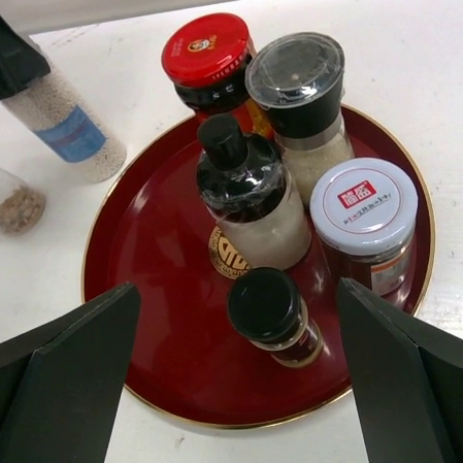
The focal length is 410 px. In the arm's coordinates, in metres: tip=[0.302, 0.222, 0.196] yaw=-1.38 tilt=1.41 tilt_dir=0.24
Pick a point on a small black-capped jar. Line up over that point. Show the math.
Small black-capped jar: at (267, 310)
Going straight down, the gripper lands at: (286, 344)
Offset right in the picture: about -0.006 m
Offset up in the picture: about 0.016 m
Picture right, in the arm's axes = (cos(yaw), sin(yaw)) = (cos(-1.38), sin(-1.38)) = (0.190, -0.982)
Picture up, in the arm's axes = (-sin(yaw), cos(yaw)) = (0.982, 0.190)
Move = offset right * picture right + offset up * picture up = -0.006 * (0.190, -0.982) + 0.016 * (0.982, 0.190) = (0.015, 0.009) m
Target = tip + move = (0.302, 0.222) + (0.015, 0.009) = (0.317, 0.231) m
Distance to move = sqrt(0.015^2 + 0.009^2) = 0.017 m
Lined up to begin with (within 0.02 m)? 0.017 < 0.02, so yes
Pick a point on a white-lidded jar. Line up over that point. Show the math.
White-lidded jar: at (364, 202)
Going straight down, the gripper lands at: (286, 344)
Offset right in the picture: about 0.053 m
Offset up in the picture: about 0.077 m
Picture right, in the arm's axes = (cos(yaw), sin(yaw)) = (cos(-1.38), sin(-1.38)) = (0.190, -0.982)
Picture up, in the arm's axes = (-sin(yaw), cos(yaw)) = (0.982, 0.190)
Move = offset right * picture right + offset up * picture up = 0.053 * (0.190, -0.982) + 0.077 * (0.982, 0.190) = (0.086, -0.037) m
Target = tip + move = (0.302, 0.222) + (0.086, -0.037) = (0.388, 0.185) m
Distance to move = sqrt(0.086^2 + (-0.037)^2) = 0.094 m
Lined up to begin with (within 0.02 m)? 0.094 >= 0.02, so no
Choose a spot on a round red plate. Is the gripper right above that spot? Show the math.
Round red plate: at (156, 239)
Going straight down, the gripper lands at: (286, 344)
Offset right in the picture: about -0.141 m
Offset up in the picture: about 0.137 m
Picture right, in the arm's axes = (cos(yaw), sin(yaw)) = (cos(-1.38), sin(-1.38)) = (0.190, -0.982)
Picture up, in the arm's axes = (-sin(yaw), cos(yaw)) = (0.982, 0.190)
Move = offset right * picture right + offset up * picture up = -0.141 * (0.190, -0.982) + 0.137 * (0.982, 0.190) = (0.108, 0.164) m
Target = tip + move = (0.302, 0.222) + (0.108, 0.164) = (0.410, 0.386) m
Distance to move = sqrt(0.108^2 + 0.164^2) = 0.196 m
Lined up (within 0.02 m)? 0.196 >= 0.02, so no
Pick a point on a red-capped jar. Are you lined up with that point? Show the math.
Red-capped jar: at (208, 54)
Going straight down, the gripper lands at: (286, 344)
Offset right in the picture: about -0.031 m
Offset up in the picture: about 0.188 m
Picture right, in the arm's axes = (cos(yaw), sin(yaw)) = (cos(-1.38), sin(-1.38)) = (0.190, -0.982)
Picture up, in the arm's axes = (-sin(yaw), cos(yaw)) = (0.982, 0.190)
Move = offset right * picture right + offset up * picture up = -0.031 * (0.190, -0.982) + 0.188 * (0.982, 0.190) = (0.179, 0.066) m
Target = tip + move = (0.302, 0.222) + (0.179, 0.066) = (0.481, 0.288) m
Distance to move = sqrt(0.179^2 + 0.066^2) = 0.191 m
Lined up (within 0.02 m)? 0.191 >= 0.02, so no
